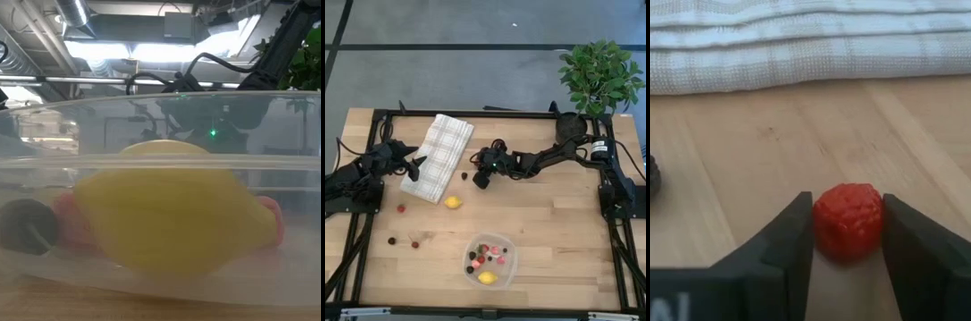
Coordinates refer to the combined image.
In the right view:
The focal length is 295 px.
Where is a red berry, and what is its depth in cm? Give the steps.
Pixel: (848, 221)
Edges: (847, 183), (847, 264)
Span in the image = 264 − 183 = 81 px
True span ≈ 2.6 cm
Distance from the camera = focal length × true span ÷ span in the image = 295 × 2.6 ÷ 81 = 9.5 cm
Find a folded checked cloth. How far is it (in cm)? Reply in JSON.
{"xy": [805, 46], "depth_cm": 12.8}
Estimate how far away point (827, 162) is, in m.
0.112
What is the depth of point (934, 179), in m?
0.111
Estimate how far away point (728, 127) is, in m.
0.116
